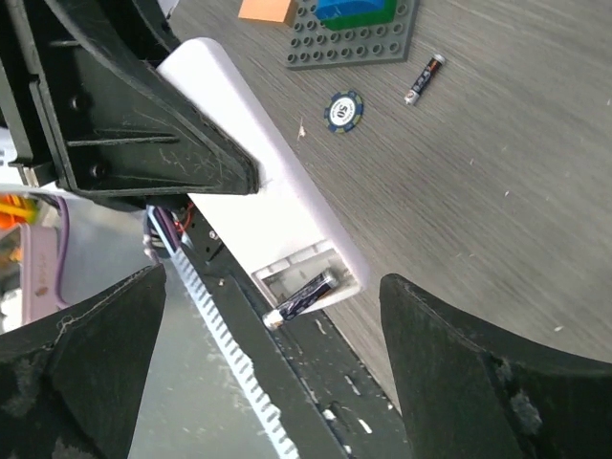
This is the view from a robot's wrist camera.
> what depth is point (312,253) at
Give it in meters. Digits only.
0.188
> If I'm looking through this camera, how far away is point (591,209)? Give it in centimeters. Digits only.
27.0
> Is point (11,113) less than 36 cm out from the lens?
Yes
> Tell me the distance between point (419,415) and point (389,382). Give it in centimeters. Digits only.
24.1
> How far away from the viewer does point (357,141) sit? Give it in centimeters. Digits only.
37.4
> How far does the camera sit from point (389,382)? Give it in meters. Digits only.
0.333
